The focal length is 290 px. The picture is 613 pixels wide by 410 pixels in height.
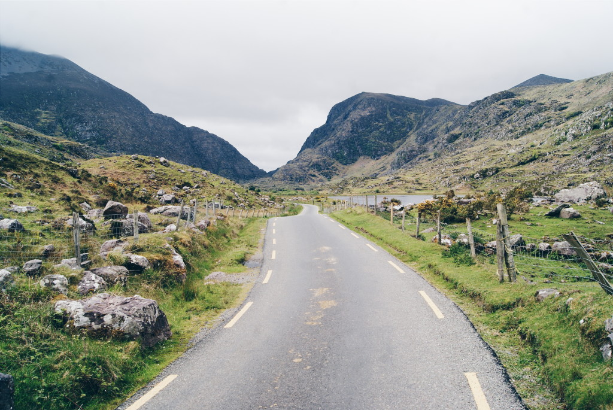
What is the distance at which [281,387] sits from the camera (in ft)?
14.7

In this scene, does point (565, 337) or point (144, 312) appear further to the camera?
point (144, 312)

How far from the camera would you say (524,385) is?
4.32m

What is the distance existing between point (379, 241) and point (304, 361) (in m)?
13.6

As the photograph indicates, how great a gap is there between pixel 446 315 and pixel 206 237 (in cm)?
1269

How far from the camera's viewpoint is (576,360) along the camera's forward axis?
14.7ft

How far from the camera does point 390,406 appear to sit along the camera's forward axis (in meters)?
3.90

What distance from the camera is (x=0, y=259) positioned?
24.3 ft

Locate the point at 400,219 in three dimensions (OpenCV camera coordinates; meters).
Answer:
(8.69, 1.38, 26.84)

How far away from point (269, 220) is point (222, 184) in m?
28.2

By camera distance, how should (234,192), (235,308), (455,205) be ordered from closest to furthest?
(235,308) < (455,205) < (234,192)

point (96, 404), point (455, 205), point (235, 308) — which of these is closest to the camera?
point (96, 404)

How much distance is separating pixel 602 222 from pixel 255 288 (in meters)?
24.7

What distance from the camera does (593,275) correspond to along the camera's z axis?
20.4 feet

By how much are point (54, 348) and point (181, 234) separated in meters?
8.59

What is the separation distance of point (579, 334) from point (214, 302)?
8.34 m

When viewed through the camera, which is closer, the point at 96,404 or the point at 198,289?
the point at 96,404

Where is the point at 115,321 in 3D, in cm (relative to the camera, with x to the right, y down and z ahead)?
(-379, 232, 578)

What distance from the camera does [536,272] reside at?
42.7 ft

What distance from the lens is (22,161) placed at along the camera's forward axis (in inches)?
980

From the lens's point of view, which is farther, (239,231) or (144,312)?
(239,231)

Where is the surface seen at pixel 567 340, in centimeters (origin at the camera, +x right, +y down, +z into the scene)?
(447, 232, 498)

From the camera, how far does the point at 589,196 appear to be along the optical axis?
29406mm
